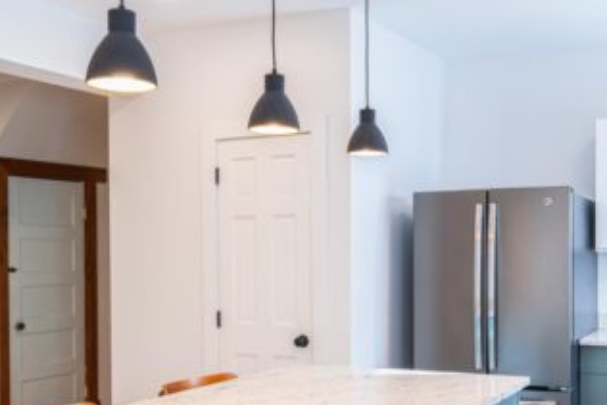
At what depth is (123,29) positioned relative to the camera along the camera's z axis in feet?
7.68

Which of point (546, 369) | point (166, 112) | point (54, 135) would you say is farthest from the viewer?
point (54, 135)

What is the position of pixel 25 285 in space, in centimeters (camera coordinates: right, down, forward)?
(-205, 63, 636)

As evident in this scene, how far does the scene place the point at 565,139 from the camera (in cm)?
492

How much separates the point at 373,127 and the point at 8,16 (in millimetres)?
1934

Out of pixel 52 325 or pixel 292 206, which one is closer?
pixel 292 206

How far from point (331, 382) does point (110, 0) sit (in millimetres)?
2345

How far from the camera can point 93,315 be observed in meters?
6.87

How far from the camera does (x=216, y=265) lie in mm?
4542

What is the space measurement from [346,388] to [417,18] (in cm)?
232

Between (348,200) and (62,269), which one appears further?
(62,269)

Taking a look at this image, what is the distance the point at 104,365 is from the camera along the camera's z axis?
6840 mm

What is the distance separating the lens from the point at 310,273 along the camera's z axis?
14.1 feet

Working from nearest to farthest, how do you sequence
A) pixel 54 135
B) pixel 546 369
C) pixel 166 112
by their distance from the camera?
pixel 546 369 < pixel 166 112 < pixel 54 135

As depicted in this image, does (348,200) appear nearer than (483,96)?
Yes

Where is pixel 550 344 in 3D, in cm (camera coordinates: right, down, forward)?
(124, 72, 405)

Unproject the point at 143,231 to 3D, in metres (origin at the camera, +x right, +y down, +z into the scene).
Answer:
(-0.90, 0.17, 4.84)

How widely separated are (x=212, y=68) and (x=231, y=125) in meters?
0.35

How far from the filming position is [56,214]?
21.9 ft

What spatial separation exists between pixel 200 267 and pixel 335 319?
0.85 m

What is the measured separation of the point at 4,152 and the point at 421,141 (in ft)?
9.91

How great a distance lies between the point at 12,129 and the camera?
6.01 metres

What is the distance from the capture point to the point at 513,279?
4.15 meters
